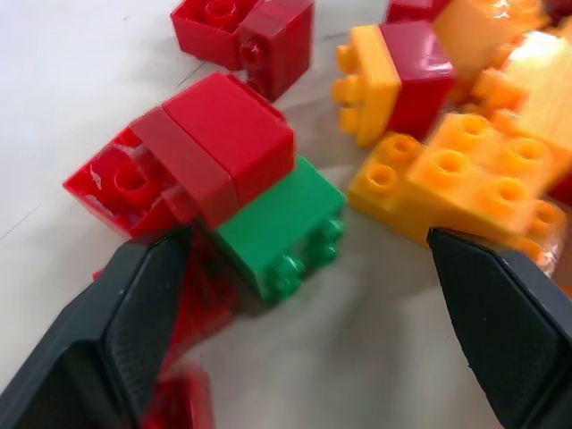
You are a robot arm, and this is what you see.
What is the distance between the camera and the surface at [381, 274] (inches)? Close to 4 in.
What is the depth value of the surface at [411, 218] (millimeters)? The depth is 104 mm.
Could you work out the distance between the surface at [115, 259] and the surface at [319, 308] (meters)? They're about 0.06 m apart.
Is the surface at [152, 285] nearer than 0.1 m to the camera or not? yes
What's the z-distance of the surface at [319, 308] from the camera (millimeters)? 106 mm.
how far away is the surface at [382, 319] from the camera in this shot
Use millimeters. That's 103 mm.
